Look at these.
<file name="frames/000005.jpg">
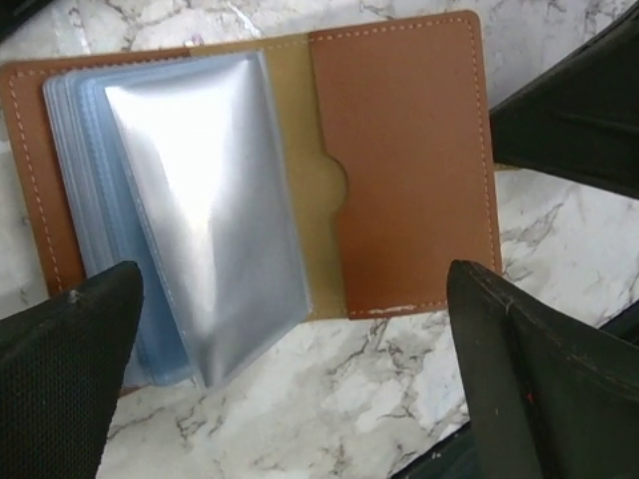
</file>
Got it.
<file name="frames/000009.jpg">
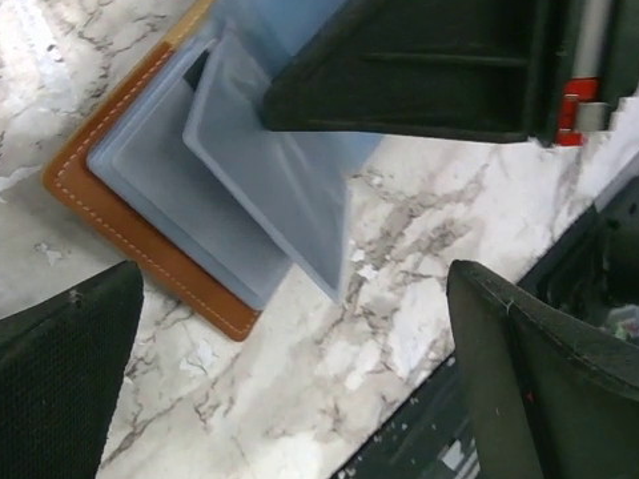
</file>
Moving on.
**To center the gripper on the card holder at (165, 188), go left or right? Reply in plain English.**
Should be left.

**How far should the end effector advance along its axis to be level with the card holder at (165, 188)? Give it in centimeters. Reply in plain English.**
I'd say 3.4 cm.

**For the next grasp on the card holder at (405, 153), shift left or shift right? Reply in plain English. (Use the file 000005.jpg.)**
The answer is right.

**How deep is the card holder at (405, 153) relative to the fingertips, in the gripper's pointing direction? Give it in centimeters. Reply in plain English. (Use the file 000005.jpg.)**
5.7 cm.

